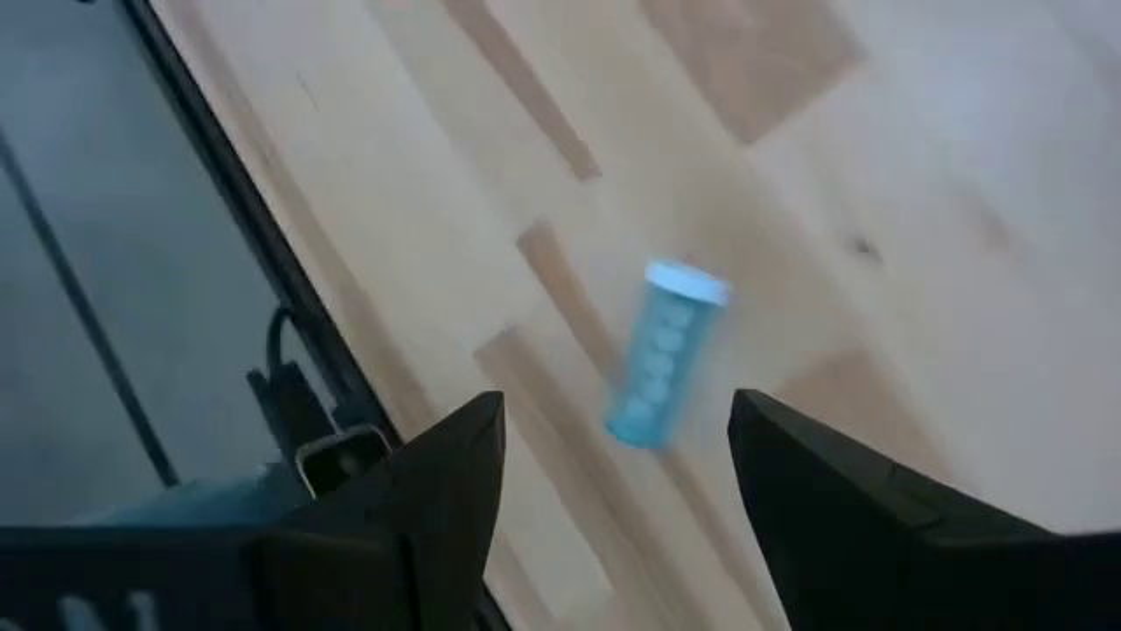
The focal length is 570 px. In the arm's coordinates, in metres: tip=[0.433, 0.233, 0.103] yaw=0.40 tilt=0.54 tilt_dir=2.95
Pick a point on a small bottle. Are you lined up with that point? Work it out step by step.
Small bottle: at (687, 291)
Where the gripper would land: (724, 353)
Error right in the image ~ -0.007 m
Error up in the image ~ 0.022 m
Image right, in the arm's axes = (cos(yaw), sin(yaw)) = (cos(0.40), sin(0.40)) = (0.921, 0.389)
Image up, in the arm's axes = (-sin(yaw), cos(yaw)) = (-0.389, 0.921)
Move = error right * image right + error up * image up = -0.007 * (0.921, 0.389) + 0.022 * (-0.389, 0.921) = (-0.015, 0.018) m
Target = tip + move = (0.433, 0.233) + (-0.015, 0.018) = (0.418, 0.251) m
Distance to move = sqrt((-0.015)**2 + 0.018**2) = 0.023 m
Lined up (within 0.02 m)? 0.023 >= 0.02, so no
